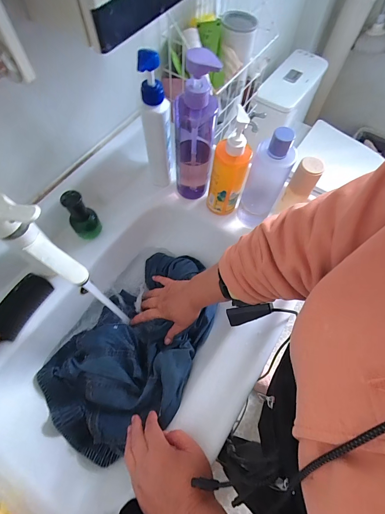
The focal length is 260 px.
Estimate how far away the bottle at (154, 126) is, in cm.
47.9
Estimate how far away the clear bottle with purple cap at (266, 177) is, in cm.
46.5
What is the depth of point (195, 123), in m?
0.439
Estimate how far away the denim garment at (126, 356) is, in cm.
49.7
